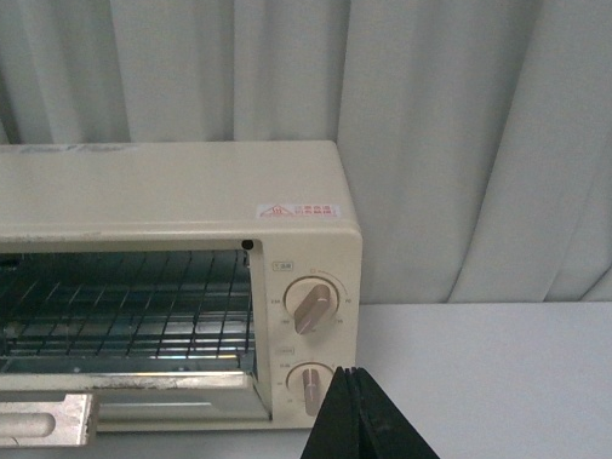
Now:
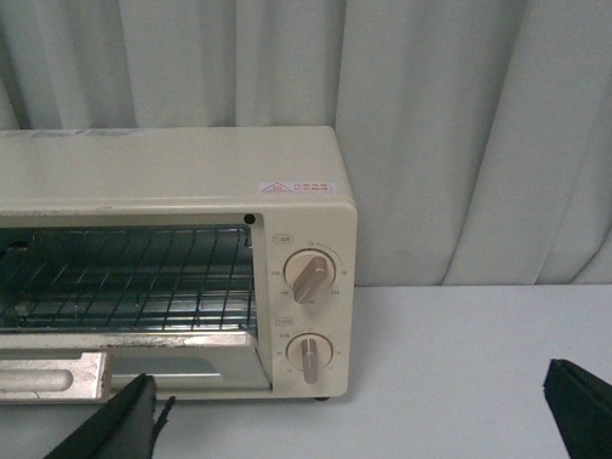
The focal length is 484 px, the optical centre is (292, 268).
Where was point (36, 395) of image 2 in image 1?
[15, 441]
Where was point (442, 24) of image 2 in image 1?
[450, 35]
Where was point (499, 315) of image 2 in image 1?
[508, 334]
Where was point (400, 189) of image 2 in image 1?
[405, 205]
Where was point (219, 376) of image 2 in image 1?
[216, 406]
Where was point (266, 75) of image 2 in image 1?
[265, 88]
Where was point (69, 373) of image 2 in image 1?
[51, 417]
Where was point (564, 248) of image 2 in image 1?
[574, 265]
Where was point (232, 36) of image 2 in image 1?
[230, 47]
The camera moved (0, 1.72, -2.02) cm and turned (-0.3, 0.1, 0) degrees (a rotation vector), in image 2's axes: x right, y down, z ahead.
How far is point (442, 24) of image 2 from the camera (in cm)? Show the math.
Same point in image 1: (450, 35)
Lens distortion: small
Corrected for the turn = (450, 35) rotated by (0.3, -0.1, 0) degrees = (449, 32)
Parallax in y = 32 - 24 = 8 px, too small to triangulate
Depth ~ 43.9 cm
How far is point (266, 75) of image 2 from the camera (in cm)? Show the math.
Same point in image 1: (265, 88)
Lens distortion: small
Corrected for the turn = (265, 88) rotated by (0.3, -0.1, 0) degrees = (264, 85)
Parallax in y = 85 - 75 = 10 px
Pixels from centre = 85 - 268 = -183 px
Depth = (focal length * move down - pixels from centre * move ahead) / parallax = (484 * 1.72 - (-183) * (-2.02)) / 10 = (832.48 - 369.66) / 10 = 462.82 / 10 = 46.3 cm
